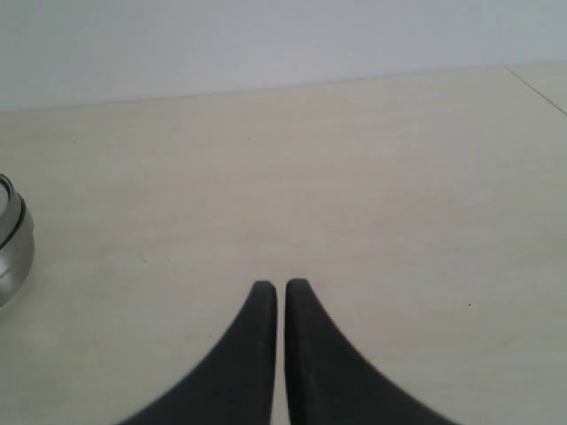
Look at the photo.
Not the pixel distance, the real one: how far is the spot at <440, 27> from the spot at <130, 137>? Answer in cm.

46.0 cm

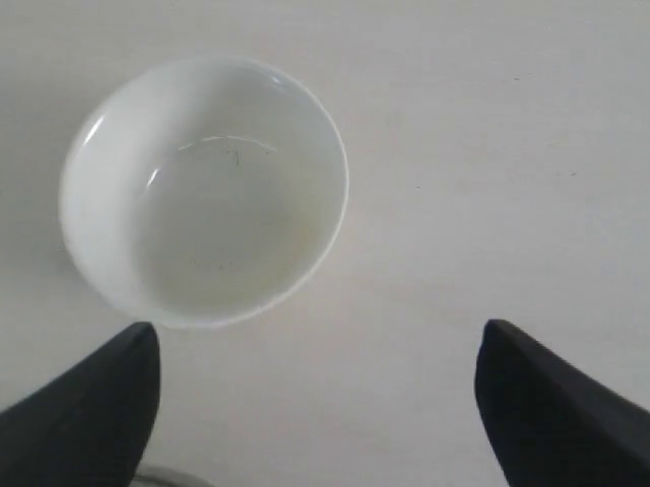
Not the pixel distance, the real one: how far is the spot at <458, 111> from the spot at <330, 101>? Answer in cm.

7.4 cm

